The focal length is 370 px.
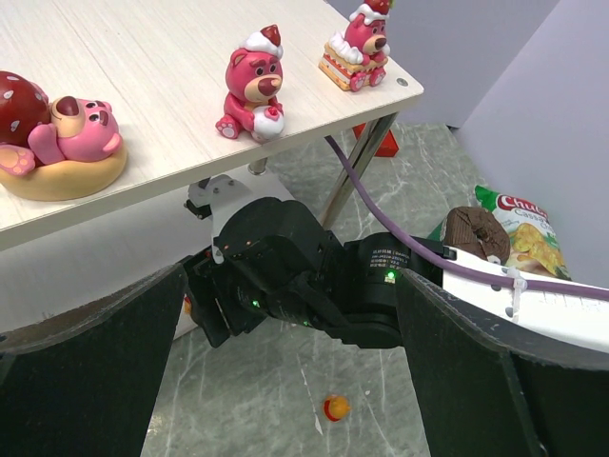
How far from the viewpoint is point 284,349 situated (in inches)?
21.04

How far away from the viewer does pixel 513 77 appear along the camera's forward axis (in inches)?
33.96

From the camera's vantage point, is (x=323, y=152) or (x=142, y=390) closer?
(x=142, y=390)

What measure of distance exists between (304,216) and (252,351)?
0.318 metres

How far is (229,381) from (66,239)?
10.95 inches

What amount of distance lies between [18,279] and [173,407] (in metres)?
0.236

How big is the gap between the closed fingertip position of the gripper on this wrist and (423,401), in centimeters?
6.6

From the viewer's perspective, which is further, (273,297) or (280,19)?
(280,19)

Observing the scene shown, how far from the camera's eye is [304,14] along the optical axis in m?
0.378

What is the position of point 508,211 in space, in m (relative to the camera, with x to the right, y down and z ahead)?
(0.409, -0.038, 0.737)

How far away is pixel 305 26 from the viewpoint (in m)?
0.365

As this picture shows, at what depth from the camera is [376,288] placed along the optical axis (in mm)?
258

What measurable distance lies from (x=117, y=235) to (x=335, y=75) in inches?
13.91

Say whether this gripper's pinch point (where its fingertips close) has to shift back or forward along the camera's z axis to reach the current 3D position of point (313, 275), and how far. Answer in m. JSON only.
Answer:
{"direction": "forward", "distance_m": 0.119}

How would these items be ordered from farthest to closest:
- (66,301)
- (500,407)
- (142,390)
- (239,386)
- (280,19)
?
1. (239,386)
2. (66,301)
3. (280,19)
4. (142,390)
5. (500,407)

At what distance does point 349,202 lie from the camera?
73.5 centimetres

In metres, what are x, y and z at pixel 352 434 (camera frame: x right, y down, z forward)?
(0.066, 0.272, 0.495)

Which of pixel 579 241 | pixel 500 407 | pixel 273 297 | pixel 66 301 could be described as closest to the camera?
pixel 500 407

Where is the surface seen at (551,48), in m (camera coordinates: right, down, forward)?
(0.524, -0.386, 0.778)

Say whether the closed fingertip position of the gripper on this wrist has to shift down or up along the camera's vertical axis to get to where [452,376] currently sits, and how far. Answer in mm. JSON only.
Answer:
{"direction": "down", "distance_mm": 18}

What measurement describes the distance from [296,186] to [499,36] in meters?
0.555

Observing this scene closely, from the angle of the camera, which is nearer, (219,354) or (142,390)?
(142,390)

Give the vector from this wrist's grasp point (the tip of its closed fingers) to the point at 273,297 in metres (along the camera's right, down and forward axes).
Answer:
(-0.018, 0.037, 0.155)

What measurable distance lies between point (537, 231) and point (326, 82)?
1.923 feet

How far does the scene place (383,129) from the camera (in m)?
0.385

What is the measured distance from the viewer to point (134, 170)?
0.696ft

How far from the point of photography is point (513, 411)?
0.215ft
